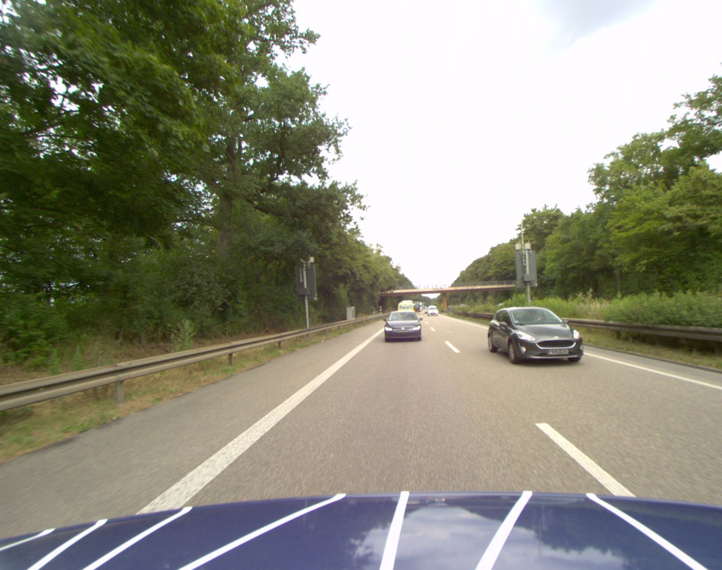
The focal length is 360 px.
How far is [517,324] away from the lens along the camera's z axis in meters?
10.8

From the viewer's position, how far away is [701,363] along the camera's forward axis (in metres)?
7.29

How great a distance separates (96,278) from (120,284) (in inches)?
34.5

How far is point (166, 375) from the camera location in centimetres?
788

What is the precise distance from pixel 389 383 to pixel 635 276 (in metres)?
40.2

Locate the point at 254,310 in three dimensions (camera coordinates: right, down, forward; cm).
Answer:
(-565, 144, 2071)

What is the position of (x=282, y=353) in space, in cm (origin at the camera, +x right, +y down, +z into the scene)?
(-293, 266, 1433)

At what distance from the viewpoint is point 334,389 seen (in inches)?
305

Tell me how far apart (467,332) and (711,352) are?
1294 cm

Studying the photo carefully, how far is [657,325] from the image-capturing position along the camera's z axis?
868 centimetres

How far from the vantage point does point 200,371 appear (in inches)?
415

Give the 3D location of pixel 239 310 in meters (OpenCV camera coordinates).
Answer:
(-5.79, 1.29, 18.62)

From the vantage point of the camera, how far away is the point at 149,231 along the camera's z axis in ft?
38.4

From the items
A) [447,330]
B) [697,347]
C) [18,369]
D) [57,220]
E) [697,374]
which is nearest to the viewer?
[697,374]

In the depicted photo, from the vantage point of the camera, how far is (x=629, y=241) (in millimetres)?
32680

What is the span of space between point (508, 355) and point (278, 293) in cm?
1818

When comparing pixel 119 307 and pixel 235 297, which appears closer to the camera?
pixel 119 307

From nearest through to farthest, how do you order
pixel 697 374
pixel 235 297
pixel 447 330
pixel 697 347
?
pixel 697 374 < pixel 697 347 < pixel 235 297 < pixel 447 330

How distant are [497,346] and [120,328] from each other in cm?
1185

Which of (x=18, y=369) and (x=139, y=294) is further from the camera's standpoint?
(x=139, y=294)

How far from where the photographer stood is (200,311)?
1605 centimetres

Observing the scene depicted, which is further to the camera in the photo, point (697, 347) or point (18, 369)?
point (18, 369)

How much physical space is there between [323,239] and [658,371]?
2284 cm
